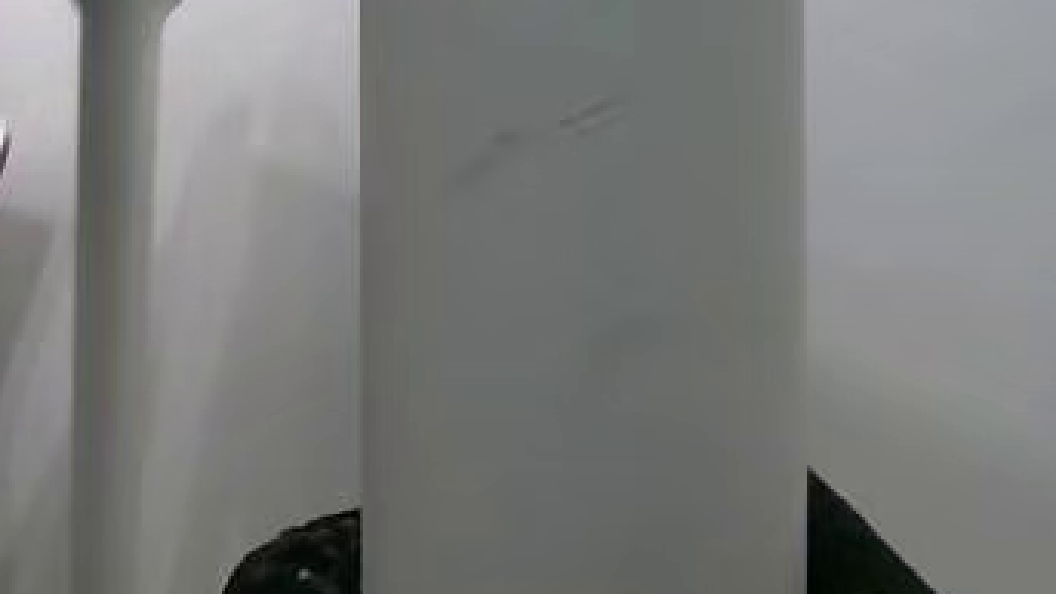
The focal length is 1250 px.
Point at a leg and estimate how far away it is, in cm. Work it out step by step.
Position in the image: (583, 493)
Opposite edges: (364, 489), (805, 489)
Span in the image = 805 - 364 = 441 px
Physical span ≈ 2.5 cm
Depth = focal length * physical span / span in the image = 1250 * 2.5 / 441 = 7.1 cm
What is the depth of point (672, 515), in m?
0.068
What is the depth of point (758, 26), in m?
0.070
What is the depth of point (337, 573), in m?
0.078
